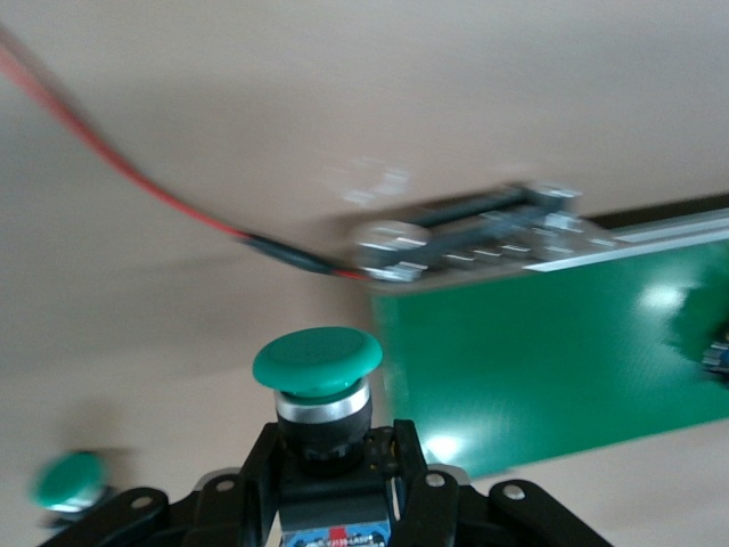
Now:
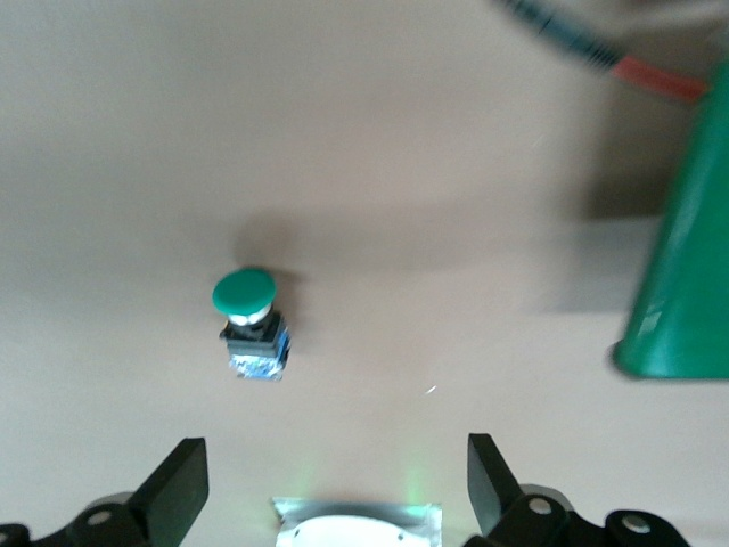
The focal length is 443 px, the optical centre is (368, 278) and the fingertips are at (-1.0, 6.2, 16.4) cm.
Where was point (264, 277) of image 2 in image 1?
[88, 458]
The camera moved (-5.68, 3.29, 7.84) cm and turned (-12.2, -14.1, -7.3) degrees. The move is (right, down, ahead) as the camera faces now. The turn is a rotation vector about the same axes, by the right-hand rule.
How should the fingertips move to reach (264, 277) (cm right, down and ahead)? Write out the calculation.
Match in image 1: (88, 458)
Lens distortion: too large to triangulate
Estimated depth ≈ 27.5 cm
Right of the camera = (x − centre x) × depth ÷ focal length = (264 − 368) × 27.5 ÷ 443 = -6.5 cm
Down from the camera = (y − centre y) × depth ÷ focal length = (277 − 278) × 27.5 ÷ 443 = -0.1 cm
From the fingertips = (right, down, depth) − fingertips = (-6.5, -0.1, 27.5) − (-1.0, 6.2, 16.4) = (-5.5, -6.3, 11.1) cm
Between the fingers? no
